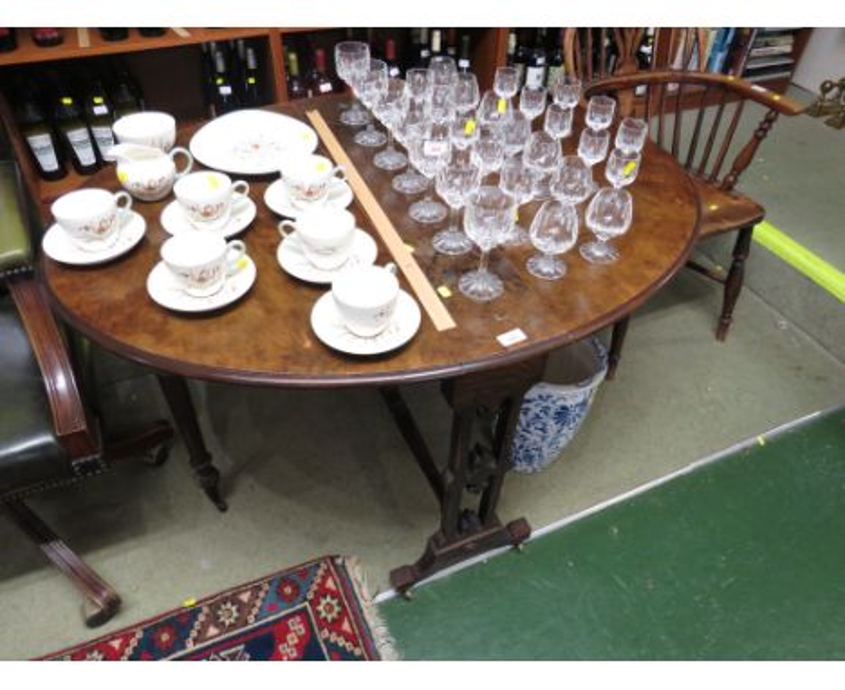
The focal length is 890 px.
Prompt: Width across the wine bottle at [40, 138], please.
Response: around 0.07 meters

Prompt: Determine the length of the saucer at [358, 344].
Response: around 0.15 meters

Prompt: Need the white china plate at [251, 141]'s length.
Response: around 0.23 meters

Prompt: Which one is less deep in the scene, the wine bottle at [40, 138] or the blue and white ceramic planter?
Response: the blue and white ceramic planter

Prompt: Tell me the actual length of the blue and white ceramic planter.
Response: around 0.28 meters

